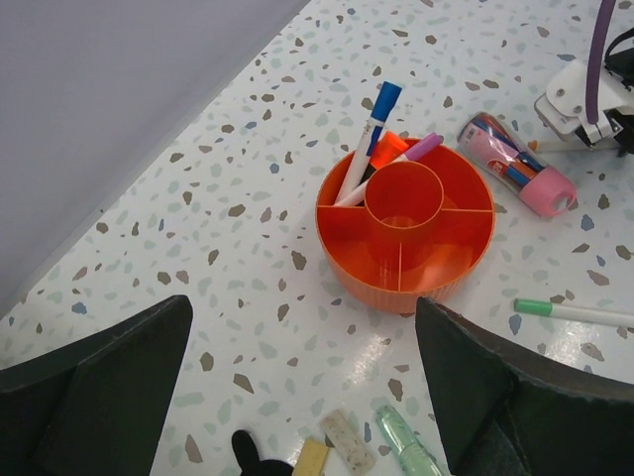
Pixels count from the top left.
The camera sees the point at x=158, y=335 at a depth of 117 millimeters.
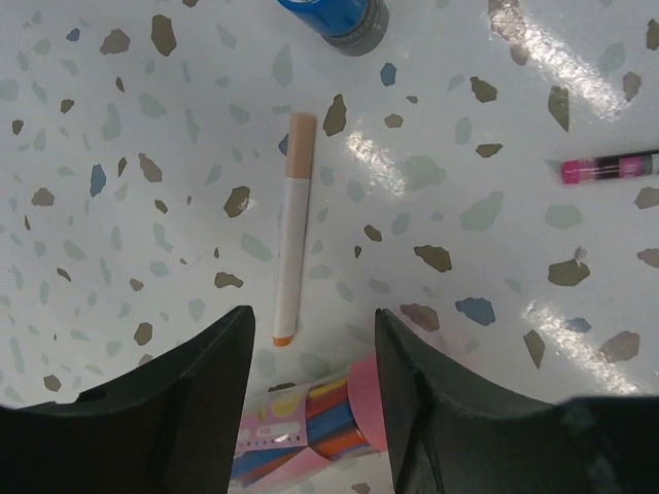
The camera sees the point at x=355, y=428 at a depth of 179 millimeters.
